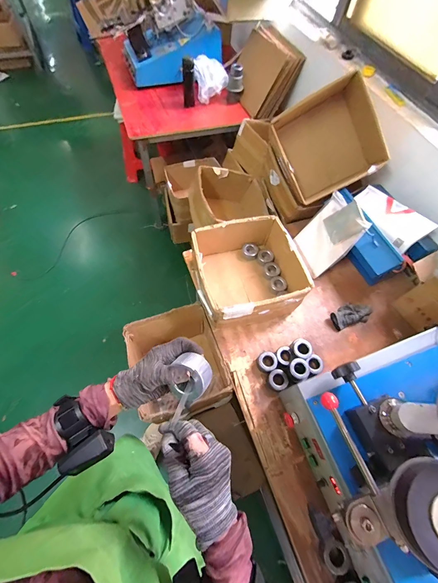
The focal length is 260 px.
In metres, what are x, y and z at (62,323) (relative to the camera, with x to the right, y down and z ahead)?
(-0.937, 0.190, 1.567)

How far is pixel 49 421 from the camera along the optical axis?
36.0 centimetres

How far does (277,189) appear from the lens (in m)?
1.121

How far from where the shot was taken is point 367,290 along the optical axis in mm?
1011

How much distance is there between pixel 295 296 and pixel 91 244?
1.543 m

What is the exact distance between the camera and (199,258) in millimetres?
845

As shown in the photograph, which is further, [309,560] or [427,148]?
[427,148]

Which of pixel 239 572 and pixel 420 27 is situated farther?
pixel 420 27

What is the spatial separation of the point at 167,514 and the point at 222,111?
1686 mm

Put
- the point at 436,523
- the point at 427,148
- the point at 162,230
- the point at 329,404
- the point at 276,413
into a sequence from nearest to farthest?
the point at 436,523 → the point at 329,404 → the point at 276,413 → the point at 427,148 → the point at 162,230

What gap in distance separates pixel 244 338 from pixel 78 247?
144.9 cm

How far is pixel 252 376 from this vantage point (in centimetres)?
83.6

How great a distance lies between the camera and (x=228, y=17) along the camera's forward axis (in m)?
1.328

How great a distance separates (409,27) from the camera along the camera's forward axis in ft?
3.337

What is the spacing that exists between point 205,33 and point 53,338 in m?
1.895

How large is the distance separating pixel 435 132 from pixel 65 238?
6.718ft

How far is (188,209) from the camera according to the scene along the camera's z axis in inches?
53.09

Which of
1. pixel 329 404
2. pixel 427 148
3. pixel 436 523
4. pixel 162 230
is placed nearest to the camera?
pixel 436 523

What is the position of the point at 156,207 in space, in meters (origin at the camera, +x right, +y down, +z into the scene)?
(-0.474, -0.633, 1.974)

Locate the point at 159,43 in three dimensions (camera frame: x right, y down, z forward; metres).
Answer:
(-0.338, -1.413, 1.489)

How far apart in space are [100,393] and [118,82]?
78.72 inches

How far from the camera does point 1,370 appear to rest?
4.600 ft

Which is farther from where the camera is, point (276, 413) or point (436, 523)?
point (276, 413)
